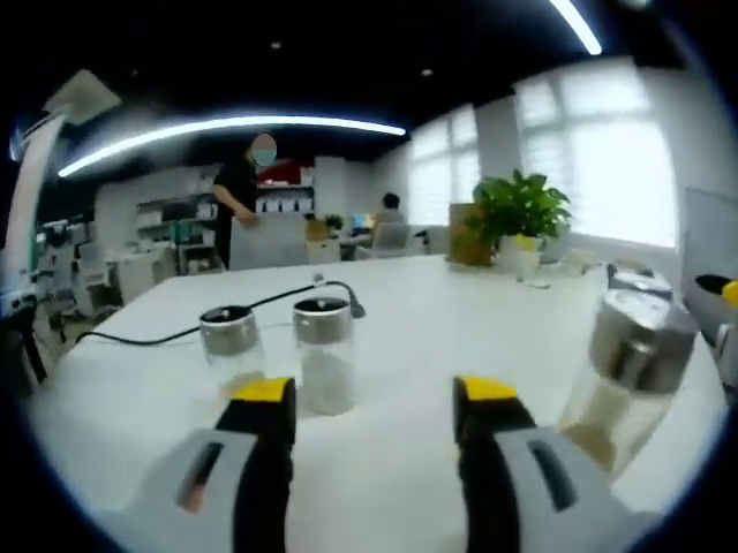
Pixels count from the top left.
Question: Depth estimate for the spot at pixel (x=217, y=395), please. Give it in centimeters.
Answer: approx. 16.9 cm

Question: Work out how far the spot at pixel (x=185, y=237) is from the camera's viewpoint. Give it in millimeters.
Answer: approx. 2697 mm

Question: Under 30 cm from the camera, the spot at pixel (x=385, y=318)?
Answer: no

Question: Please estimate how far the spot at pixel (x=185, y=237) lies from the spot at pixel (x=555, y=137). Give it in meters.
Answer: approx. 4.804 m

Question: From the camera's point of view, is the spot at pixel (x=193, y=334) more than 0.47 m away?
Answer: no

